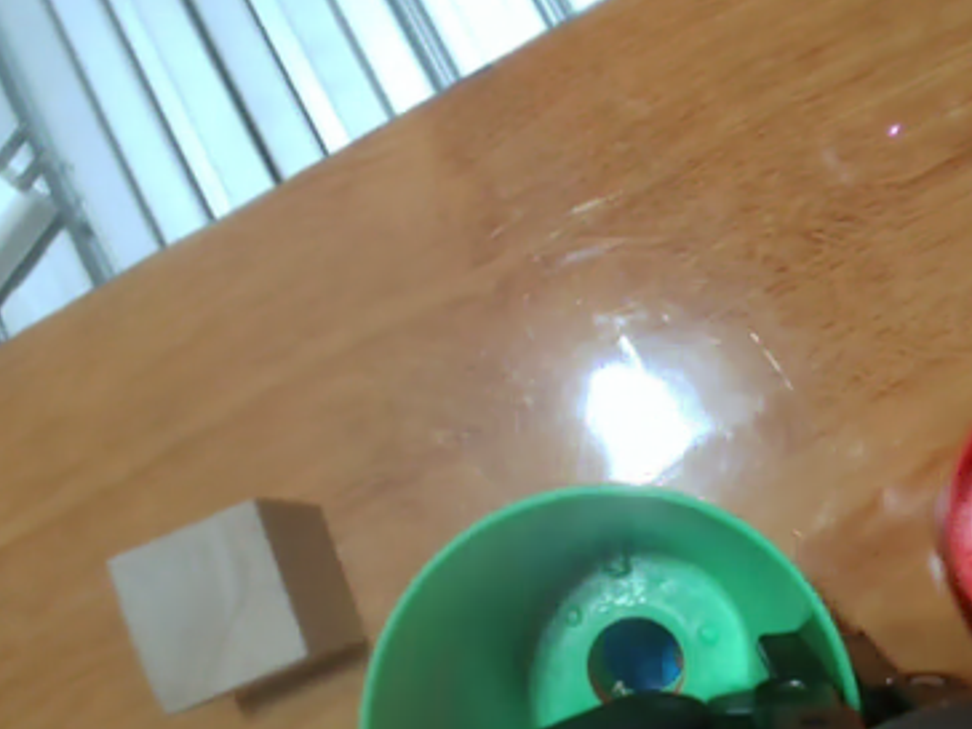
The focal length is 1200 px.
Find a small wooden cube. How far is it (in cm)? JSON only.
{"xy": [233, 588], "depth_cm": 34.7}
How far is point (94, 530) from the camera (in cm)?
40.9
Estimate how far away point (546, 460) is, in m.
0.40
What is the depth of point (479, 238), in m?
0.41
